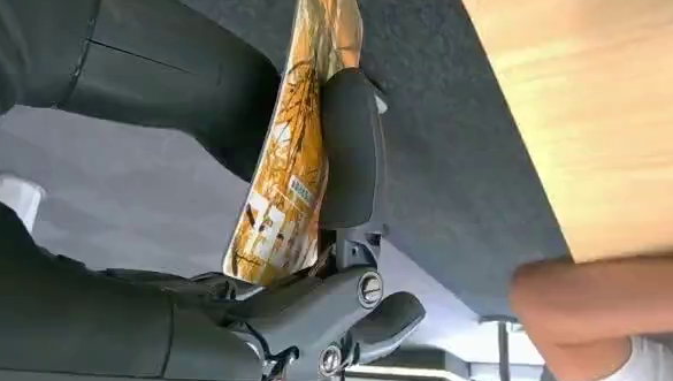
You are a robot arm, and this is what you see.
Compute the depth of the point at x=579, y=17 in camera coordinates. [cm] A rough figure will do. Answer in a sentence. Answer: From where the picture was taken, the point at x=579, y=17 is about 24cm away.
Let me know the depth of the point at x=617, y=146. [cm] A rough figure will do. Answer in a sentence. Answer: The point at x=617, y=146 sits 33cm from the camera.
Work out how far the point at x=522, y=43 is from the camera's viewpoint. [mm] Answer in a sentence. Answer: Looking through the camera, the point at x=522, y=43 is about 262mm away.
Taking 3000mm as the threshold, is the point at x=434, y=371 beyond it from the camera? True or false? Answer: true
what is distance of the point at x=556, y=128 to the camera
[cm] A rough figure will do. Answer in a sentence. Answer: The range from the camera to the point at x=556, y=128 is 32cm.
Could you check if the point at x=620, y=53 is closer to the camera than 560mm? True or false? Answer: true
